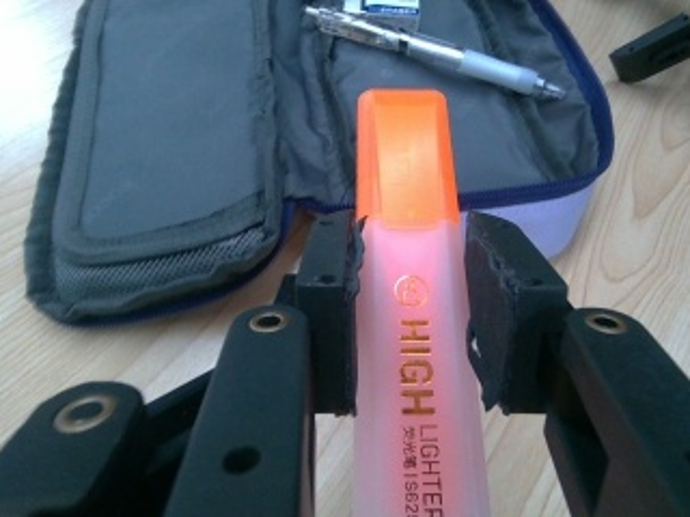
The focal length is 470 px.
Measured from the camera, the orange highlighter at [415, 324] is 9.5 centimetres away.
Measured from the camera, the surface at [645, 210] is 21.6 centimetres away.
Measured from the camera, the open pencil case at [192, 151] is 19.4 centimetres away.
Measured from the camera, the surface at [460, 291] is 9.8 centimetres away.
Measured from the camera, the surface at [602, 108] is 20.4 centimetres away.
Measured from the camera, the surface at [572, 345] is 6.9 centimetres away.
